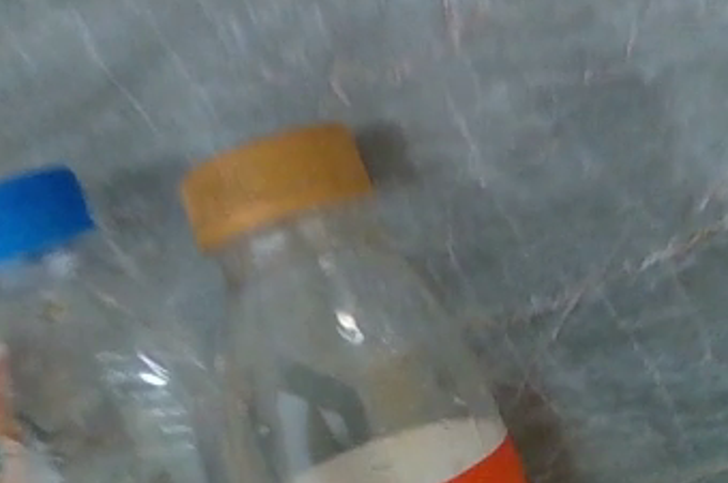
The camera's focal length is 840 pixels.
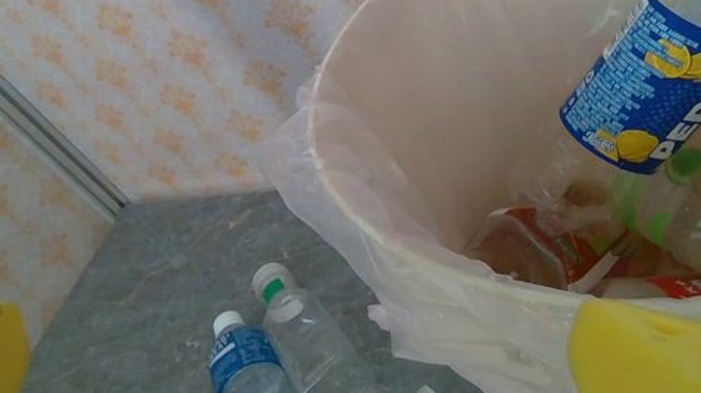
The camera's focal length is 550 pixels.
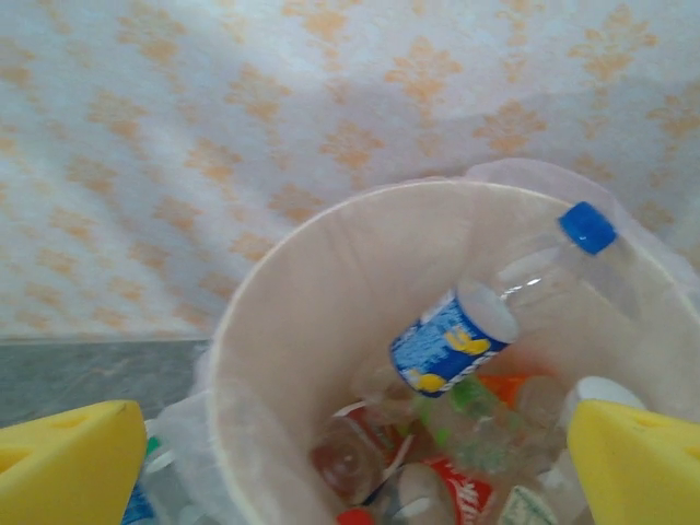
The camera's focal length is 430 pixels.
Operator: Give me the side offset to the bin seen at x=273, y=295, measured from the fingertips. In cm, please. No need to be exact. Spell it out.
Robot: six centimetres left
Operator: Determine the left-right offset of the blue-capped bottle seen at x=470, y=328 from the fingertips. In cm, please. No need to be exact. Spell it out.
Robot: eight centimetres right
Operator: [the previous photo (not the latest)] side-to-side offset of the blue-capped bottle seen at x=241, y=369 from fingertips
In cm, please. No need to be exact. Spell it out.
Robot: five centimetres left
